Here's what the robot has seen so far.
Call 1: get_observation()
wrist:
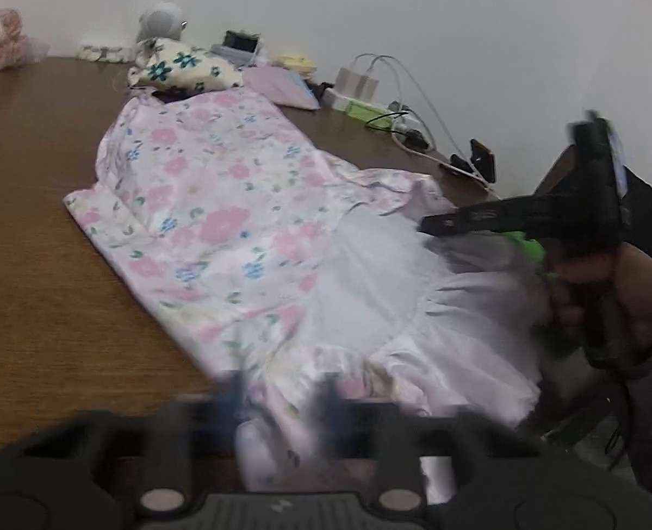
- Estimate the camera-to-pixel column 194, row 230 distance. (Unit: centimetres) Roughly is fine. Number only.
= 21
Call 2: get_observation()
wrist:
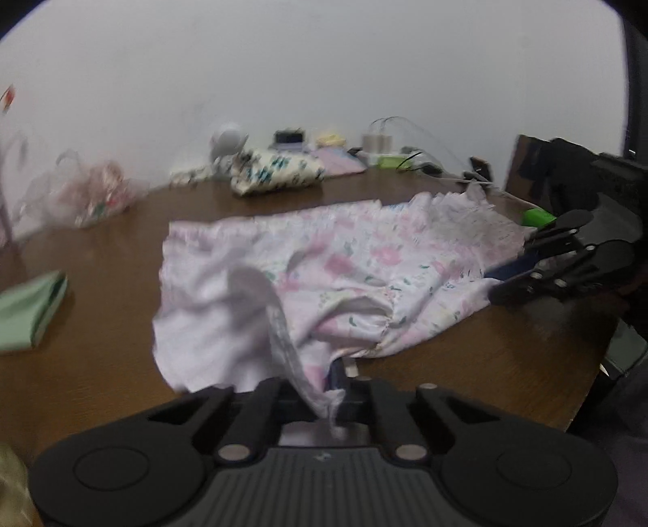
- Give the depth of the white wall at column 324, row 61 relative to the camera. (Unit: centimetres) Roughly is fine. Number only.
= 65
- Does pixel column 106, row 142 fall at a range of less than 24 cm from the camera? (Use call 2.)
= no
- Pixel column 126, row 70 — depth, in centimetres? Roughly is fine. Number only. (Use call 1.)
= 58
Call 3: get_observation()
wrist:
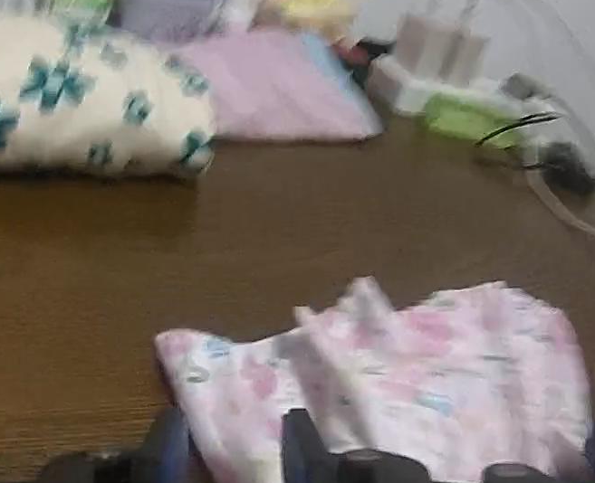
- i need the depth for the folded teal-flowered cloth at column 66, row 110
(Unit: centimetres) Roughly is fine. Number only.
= 30
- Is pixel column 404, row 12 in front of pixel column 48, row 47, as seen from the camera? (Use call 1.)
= no
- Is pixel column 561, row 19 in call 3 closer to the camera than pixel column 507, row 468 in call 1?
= no
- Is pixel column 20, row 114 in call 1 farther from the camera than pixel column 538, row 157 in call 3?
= no
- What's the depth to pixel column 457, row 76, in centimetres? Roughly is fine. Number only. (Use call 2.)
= 84
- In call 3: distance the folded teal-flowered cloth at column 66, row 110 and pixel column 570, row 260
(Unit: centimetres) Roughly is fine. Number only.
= 34
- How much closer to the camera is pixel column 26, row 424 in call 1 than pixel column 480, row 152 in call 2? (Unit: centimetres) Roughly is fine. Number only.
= 98
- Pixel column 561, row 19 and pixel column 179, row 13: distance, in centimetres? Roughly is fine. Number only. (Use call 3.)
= 49
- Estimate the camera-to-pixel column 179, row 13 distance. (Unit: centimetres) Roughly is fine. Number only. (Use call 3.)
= 50
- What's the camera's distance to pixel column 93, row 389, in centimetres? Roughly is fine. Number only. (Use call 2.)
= 15
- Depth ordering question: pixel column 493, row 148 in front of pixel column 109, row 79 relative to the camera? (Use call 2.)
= no
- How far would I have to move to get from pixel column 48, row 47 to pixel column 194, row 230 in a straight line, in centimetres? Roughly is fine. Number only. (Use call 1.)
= 63
